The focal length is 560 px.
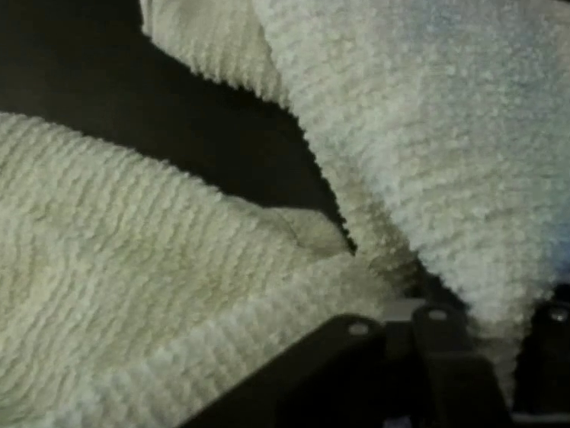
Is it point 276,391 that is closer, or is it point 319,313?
point 276,391

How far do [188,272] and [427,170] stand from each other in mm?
79

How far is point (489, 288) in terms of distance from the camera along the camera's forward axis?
0.413 ft

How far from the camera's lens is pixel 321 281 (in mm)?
148

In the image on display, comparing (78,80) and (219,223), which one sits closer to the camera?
(219,223)

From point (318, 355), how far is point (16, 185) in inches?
5.04

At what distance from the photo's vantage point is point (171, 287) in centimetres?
17.0

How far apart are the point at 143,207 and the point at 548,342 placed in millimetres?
123

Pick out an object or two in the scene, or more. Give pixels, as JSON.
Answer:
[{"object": "cloth", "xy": [461, 102]}]

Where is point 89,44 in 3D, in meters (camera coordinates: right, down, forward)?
(-0.068, -0.060, 0.209)

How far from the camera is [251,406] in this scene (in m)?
0.094

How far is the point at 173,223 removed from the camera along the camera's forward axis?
178mm

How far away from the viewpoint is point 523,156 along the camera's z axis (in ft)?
0.439

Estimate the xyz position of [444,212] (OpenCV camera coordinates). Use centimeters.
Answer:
(3.9, 0.0, 13.2)

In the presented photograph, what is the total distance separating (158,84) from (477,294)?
5.23 inches

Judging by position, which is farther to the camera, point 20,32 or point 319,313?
point 20,32

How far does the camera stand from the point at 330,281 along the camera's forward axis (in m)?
0.148

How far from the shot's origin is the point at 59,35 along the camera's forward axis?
21.1 cm
